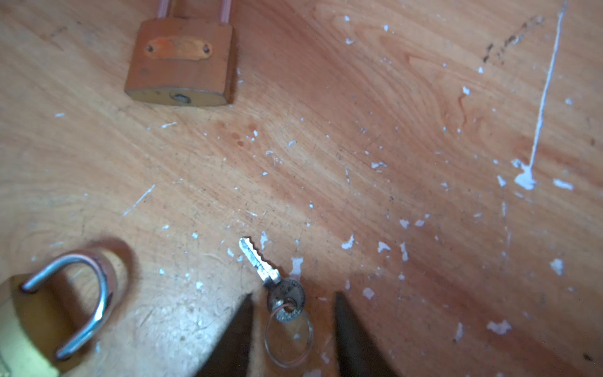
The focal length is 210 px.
In the wrist camera image, pointing straight at the padlock at [181, 72] requires the gripper to move up.
Relative to the gripper, the thin key is on the left.
Counting only the direction the gripper points, the padlock at [181, 72] is ahead of the jaw tips by 7.0 centimetres.
Along the gripper's pointing direction, the thin key lies ahead of the fingertips by 1.5 centimetres.
With respect to the fingers, the padlock at [181, 72] is located on the left.
